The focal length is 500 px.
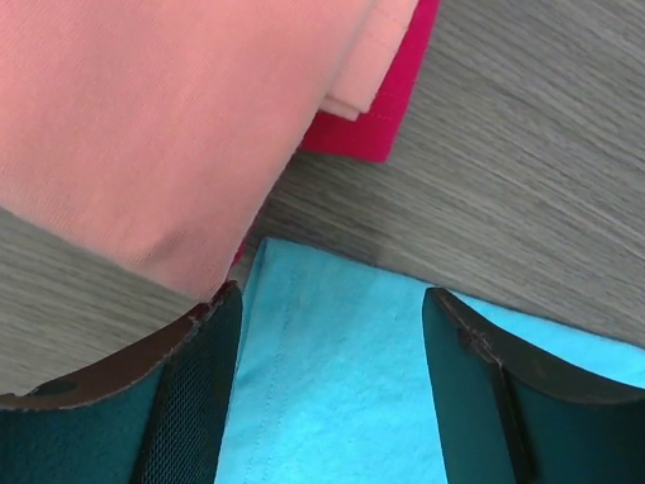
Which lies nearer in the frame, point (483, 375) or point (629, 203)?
point (483, 375)

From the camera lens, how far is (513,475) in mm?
76

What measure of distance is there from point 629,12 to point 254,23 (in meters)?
0.15

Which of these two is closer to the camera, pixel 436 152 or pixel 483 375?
pixel 483 375

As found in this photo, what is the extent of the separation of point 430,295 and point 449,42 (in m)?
0.09

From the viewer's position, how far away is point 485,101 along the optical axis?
0.566 feet

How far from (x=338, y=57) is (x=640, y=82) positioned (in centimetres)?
13.5

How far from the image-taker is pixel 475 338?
10.1 centimetres

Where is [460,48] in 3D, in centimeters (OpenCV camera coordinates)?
(4.8, -6.7, 16.8)

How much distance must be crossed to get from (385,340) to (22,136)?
5.06 inches

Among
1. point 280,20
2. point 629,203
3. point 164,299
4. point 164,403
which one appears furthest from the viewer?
point 629,203

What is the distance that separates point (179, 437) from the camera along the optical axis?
0.09 metres

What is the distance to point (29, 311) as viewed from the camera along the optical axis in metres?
0.16

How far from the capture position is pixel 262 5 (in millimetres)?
106

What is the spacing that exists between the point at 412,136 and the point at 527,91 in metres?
0.05

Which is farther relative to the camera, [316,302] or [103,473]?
[316,302]

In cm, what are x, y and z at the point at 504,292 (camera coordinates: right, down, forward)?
(6.9, 1.9, 18.6)

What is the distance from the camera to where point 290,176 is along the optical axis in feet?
0.55

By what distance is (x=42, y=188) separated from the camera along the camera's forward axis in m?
0.10

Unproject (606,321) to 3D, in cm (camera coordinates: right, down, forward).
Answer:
(11.5, 3.2, 19.6)

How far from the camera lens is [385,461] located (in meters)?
0.19

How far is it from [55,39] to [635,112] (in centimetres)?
19.1

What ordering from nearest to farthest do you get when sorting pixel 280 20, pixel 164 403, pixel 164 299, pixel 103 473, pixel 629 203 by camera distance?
pixel 103 473
pixel 164 403
pixel 280 20
pixel 164 299
pixel 629 203
